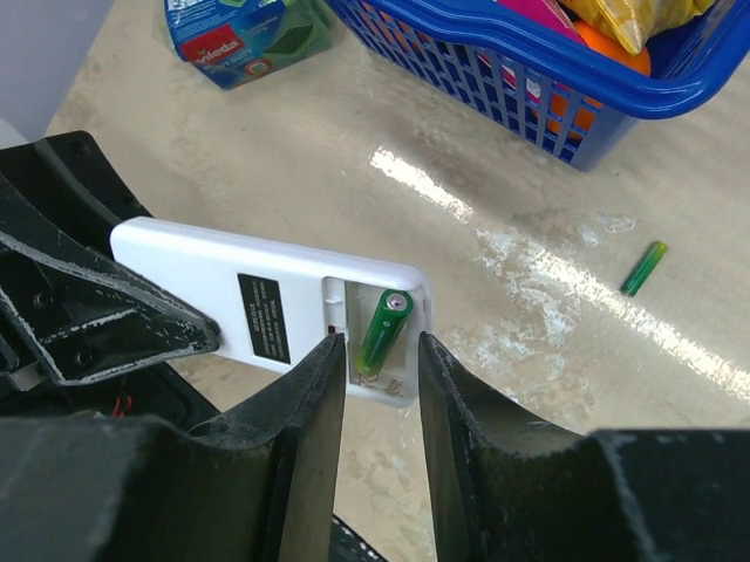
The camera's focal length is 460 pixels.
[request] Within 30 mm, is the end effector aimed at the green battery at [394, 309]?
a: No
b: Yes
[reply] b
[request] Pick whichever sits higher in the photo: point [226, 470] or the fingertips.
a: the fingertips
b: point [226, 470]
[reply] a
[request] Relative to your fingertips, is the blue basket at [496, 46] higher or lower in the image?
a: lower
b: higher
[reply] b
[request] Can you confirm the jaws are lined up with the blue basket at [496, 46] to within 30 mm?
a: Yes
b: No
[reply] b
